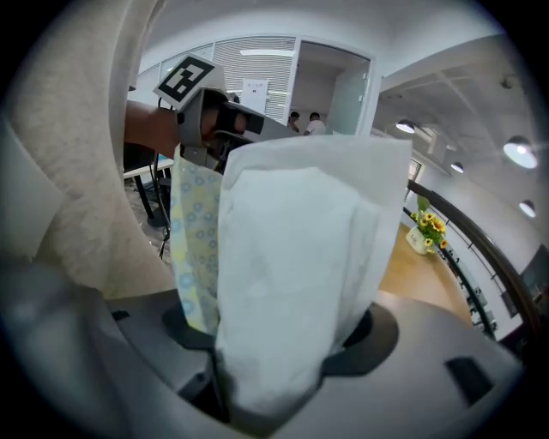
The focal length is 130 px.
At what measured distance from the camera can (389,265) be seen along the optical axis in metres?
0.287

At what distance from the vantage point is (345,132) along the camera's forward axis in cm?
131.2

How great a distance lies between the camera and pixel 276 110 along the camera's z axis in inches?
44.95
